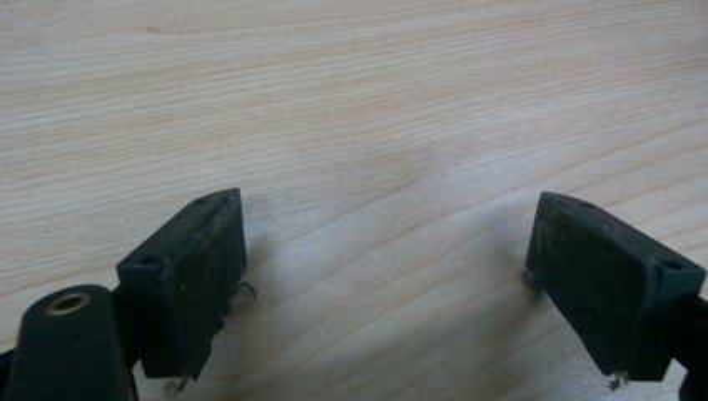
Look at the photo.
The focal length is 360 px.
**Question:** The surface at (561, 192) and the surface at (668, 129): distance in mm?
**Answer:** Around 51 mm, point to point.

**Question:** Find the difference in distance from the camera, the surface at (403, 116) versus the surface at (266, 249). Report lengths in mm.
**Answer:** 21 mm behind.

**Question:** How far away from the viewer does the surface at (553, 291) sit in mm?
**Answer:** The surface at (553, 291) sits about 85 mm away.

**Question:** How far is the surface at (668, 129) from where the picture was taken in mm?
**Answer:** About 129 mm.

